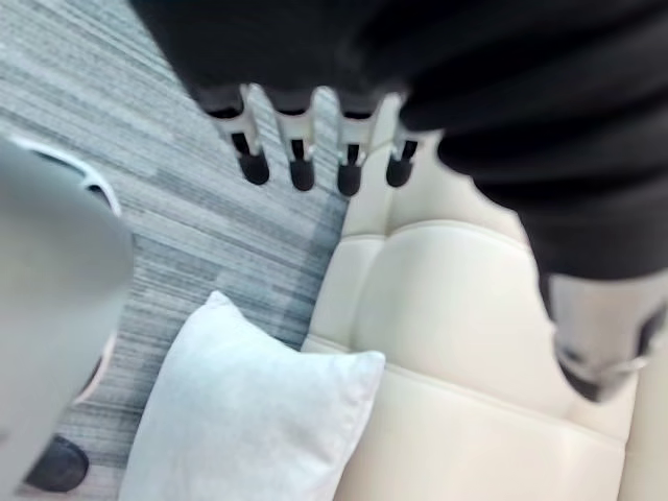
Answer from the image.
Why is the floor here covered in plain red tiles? It isn't; the floor has a streaky grey surface.
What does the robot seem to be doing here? It seems to be reaching over a sofa, perhaps to pick up or arrange a pillow, though the photo alone doesn't confirm it.
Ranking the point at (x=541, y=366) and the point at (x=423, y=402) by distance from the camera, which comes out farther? point at (x=541, y=366)
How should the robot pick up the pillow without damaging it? Pinch a corner or edge gently and lift slowly, since the fabric is soft and will give under the fingers.
